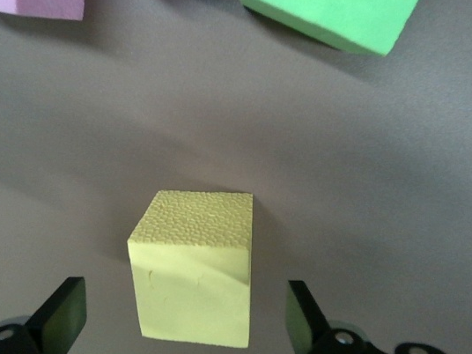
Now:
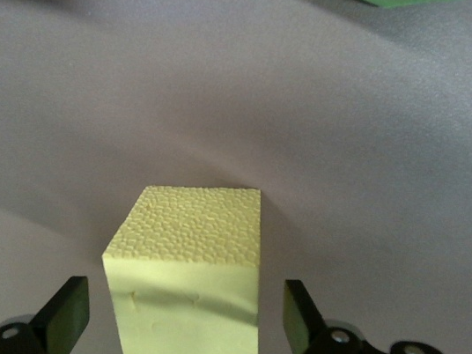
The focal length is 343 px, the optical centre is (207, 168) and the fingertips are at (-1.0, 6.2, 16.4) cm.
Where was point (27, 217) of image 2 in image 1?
[57, 214]
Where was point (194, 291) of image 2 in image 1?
[198, 270]
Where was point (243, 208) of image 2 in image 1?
[238, 207]
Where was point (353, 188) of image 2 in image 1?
[329, 193]
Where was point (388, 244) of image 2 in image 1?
[359, 241]
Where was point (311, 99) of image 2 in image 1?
[293, 121]
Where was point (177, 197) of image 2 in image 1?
[184, 199]
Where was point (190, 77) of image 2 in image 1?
[196, 102]
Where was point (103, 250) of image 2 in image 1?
[127, 237]
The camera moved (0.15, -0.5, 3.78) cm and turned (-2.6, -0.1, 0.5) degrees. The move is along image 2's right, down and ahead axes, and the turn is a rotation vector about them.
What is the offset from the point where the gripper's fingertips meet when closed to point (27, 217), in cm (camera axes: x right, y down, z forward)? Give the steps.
In image 1: (57, 214)
Lens distortion: small
With the camera's turn undone = (57, 214) rotated by (2.6, 0.1, -0.5) degrees = (59, 200)
Disparity in x = 59 - 27 = 32 px
Pixels from centre = 59 - 207 = -148 px
Depth = (focal length * move right - pixels from centre * move ahead) / disparity = (343 * 0.15 - (-148) * 3.78) / 32 = (51.45 - (-559.44)) / 32 = 610.89 / 32 = 19.1 cm
Right of the camera = (x - centre x) * depth / focal length = (27 - 207) * 19.1 / 343 = -10.0 cm
Down from the camera = (y - centre y) * depth / focal length = (217 - 168) * 19.1 / 343 = 2.7 cm
From the fingertips = (right, down, depth) - fingertips = (-10.0, 2.7, 19.1) - (-1.0, 6.2, 16.4) = (-9.0, -3.5, 2.7) cm
Between the fingers? no
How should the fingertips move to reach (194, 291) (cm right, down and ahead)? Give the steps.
In image 1: (198, 270)
Lens distortion: small
With the camera's turn undone = (198, 270) rotated by (2.6, 0.1, -0.5) degrees = (200, 253)
Disparity in y = 253 - 291 = -38 px
Pixels from centre = 253 - 168 = 85 px
Depth = (focal length * move down - pixels from centre * move ahead) / disparity = (343 * (-0.5) - 85 * 3.78) / (-38) = (-171.5 - 321.3) / (-38) = -492.8 / (-38) = 13.0 cm
Right of the camera = (x - centre x) * depth / focal length = (194 - 207) * 13.0 / 343 = -0.5 cm
Down from the camera = (y - centre y) * depth / focal length = (291 - 168) * 13.0 / 343 = 4.7 cm
From the fingertips = (right, down, depth) - fingertips = (-0.5, 4.7, 13.0) - (-1.0, 6.2, 16.4) = (0.5, -1.5, -3.4) cm
Between the fingers? maybe
